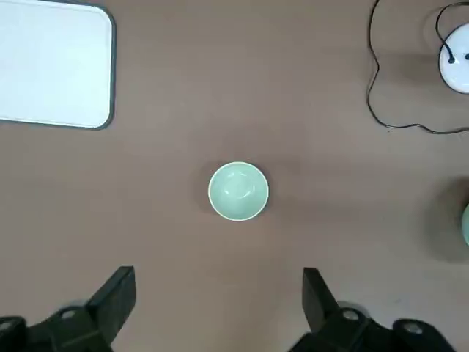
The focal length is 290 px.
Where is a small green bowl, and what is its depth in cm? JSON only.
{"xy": [239, 192], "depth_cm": 60.6}
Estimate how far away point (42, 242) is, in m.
0.640
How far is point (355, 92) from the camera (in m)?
0.588
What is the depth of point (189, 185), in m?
0.620
